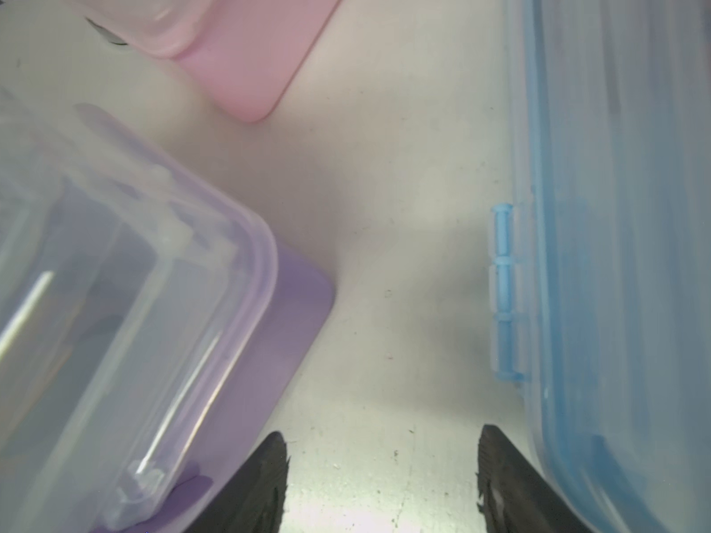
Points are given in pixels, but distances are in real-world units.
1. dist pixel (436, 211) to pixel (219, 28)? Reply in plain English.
About 15 cm.
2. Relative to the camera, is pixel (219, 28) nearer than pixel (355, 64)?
yep
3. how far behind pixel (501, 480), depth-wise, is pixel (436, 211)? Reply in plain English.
About 10 cm.
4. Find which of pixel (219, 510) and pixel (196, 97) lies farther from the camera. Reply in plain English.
Farther: pixel (196, 97)
